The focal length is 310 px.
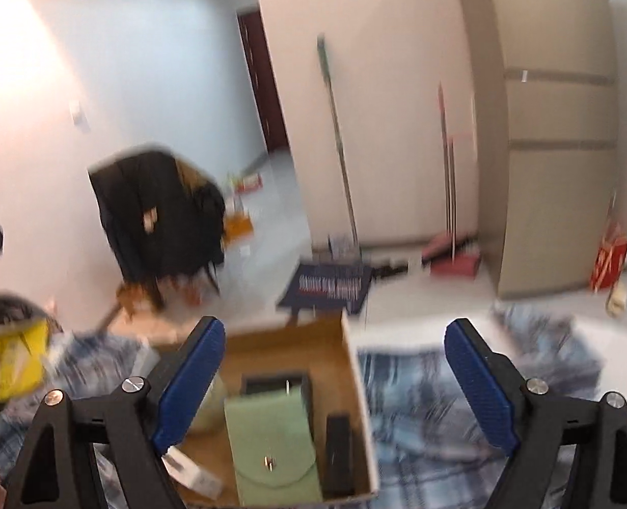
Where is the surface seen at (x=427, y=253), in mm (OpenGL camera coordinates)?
(550, 0, -1451)

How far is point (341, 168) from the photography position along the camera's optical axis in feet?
5.062

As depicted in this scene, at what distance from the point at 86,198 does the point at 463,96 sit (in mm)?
2197

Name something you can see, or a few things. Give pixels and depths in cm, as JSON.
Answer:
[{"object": "blue plaid cloth", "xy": [436, 471], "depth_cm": 19.7}, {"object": "dark tray", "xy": [275, 383], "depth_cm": 29.2}, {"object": "cardboard box", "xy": [358, 400], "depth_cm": 24.5}, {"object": "green snap pouch", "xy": [275, 448], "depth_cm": 21.2}, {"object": "black coat", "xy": [156, 211], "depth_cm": 129.5}, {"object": "fridge", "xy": [553, 100], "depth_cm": 72.4}]

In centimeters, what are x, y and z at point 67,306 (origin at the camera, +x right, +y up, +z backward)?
(-143.5, -32.7, -139.3)

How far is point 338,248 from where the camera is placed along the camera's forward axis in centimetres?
178.0

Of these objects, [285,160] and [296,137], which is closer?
[296,137]

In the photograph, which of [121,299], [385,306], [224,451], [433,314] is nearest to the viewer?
[224,451]

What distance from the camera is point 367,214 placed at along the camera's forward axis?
65.16 inches

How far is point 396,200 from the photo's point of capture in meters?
1.579

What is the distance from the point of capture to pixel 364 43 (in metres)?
1.182

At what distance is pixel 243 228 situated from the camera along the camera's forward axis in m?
2.281

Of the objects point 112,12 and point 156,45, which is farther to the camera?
point 156,45

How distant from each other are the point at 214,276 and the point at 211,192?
630mm

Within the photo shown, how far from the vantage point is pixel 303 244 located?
80.31 inches

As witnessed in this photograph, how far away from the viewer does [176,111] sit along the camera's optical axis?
2.419 meters

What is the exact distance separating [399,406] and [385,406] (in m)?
0.013

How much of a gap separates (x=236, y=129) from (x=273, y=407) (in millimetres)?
3762
